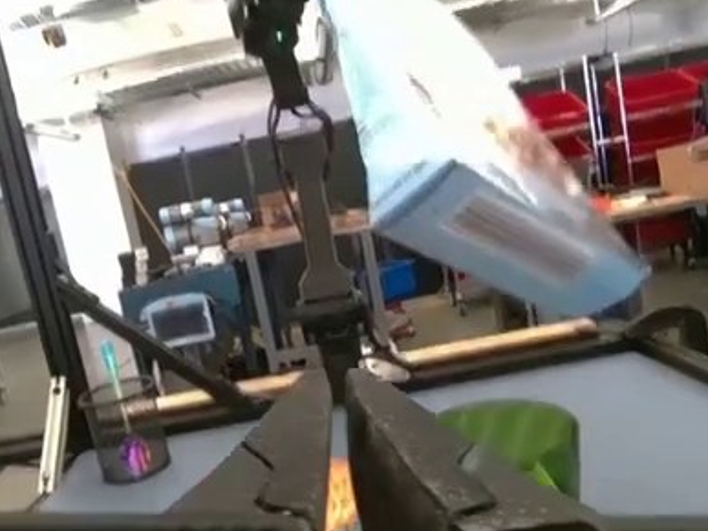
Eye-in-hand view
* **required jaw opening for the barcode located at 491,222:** 0.026 m
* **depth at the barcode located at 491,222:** 0.320 m
